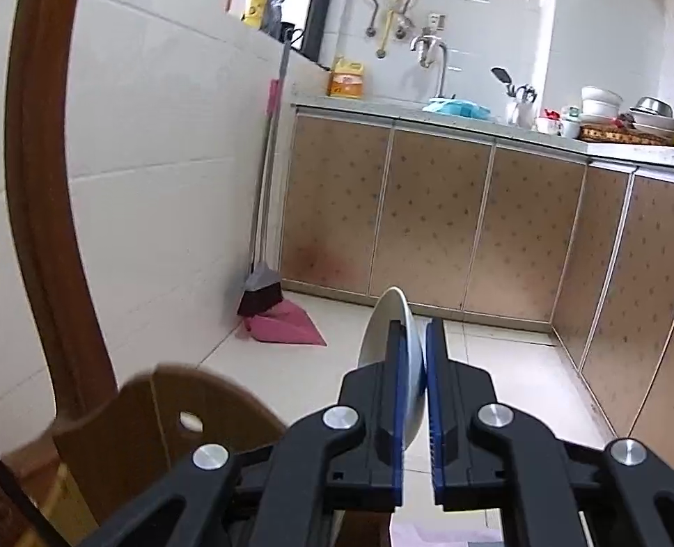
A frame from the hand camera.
**I want to know how far point <419, 258> is from the camera.**
1.64 metres

**I want to know how far point <309, 182> is from the camera.**
1.65 metres

**I want to know how far point <113, 312> is from the camera.**
0.79 metres

**I want to know how far point <332, 195> is from the camera.**
1.64 metres

